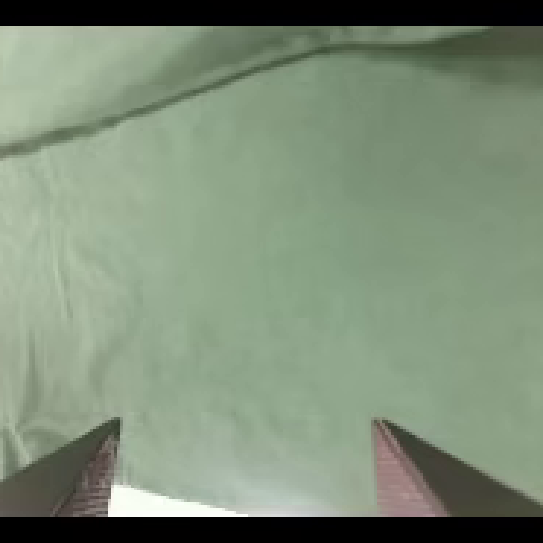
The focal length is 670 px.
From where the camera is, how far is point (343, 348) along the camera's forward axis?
30.3 cm

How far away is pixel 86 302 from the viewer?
41.5cm

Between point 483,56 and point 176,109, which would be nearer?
point 483,56

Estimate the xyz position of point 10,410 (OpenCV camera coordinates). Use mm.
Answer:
(-205, 109, 511)

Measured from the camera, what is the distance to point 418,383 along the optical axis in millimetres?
283

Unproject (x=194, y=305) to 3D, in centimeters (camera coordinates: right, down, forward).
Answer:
(-4.1, 1.8, 35.6)

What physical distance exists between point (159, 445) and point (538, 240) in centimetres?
25.4

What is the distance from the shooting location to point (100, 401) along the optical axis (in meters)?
0.43

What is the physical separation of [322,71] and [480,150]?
0.07m

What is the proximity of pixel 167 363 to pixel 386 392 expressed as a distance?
139 millimetres

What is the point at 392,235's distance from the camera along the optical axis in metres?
0.28

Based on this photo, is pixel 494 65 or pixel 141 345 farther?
pixel 141 345

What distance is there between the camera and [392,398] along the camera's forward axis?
0.29m

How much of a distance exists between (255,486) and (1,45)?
302 millimetres

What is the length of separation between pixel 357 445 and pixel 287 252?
3.75 inches

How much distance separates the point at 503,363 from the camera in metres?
0.26

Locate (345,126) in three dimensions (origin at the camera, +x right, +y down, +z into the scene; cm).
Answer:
(3.1, -6.0, 28.2)

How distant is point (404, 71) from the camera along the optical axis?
26.0cm

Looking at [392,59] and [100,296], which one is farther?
[100,296]

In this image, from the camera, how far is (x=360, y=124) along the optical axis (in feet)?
0.91
